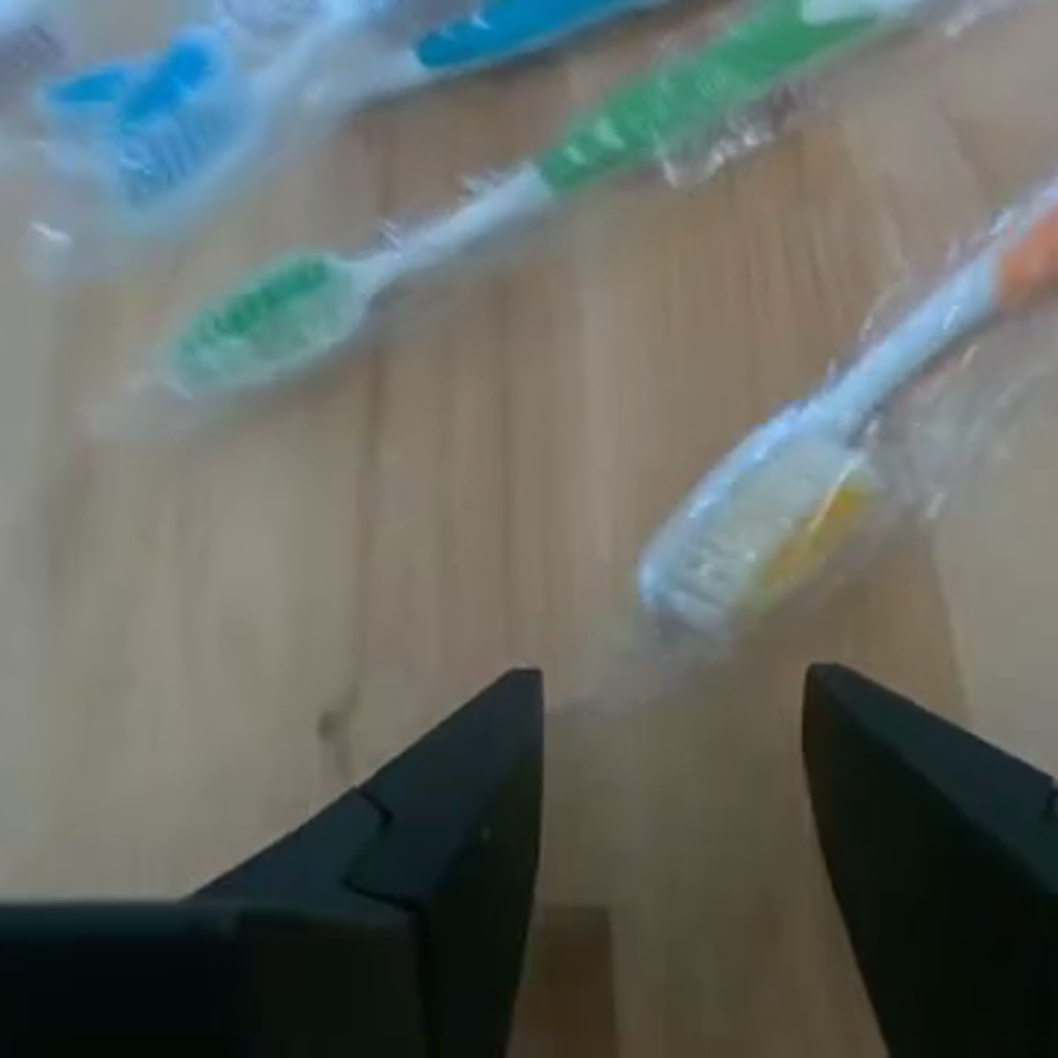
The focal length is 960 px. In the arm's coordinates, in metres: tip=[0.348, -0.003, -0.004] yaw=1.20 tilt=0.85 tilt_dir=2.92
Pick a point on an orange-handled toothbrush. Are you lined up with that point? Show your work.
Orange-handled toothbrush: at (980, 289)
Where the gripper would land if lowered vertically: (690, 722)
Offset right in the image ≈ 0.045 m
Offset up in the image ≈ 0.061 m
Image right, in the arm's axes = (cos(yaw), sin(yaw)) = (cos(1.20), sin(1.20)) = (0.362, 0.932)
Image up, in the arm's axes = (-sin(yaw), cos(yaw)) = (-0.932, 0.362)
Move = offset right * image right + offset up * image up = 0.045 * (0.362, 0.932) + 0.061 * (-0.932, 0.362) = (-0.041, 0.064) m
New position = tip + move = (0.348, -0.003) + (-0.041, 0.064) = (0.307, 0.061) m
Distance to move = sqrt((-0.041)^2 + 0.064^2) = 0.076 m
Lined up (within 0.02 m)? 0.076 >= 0.02, so no
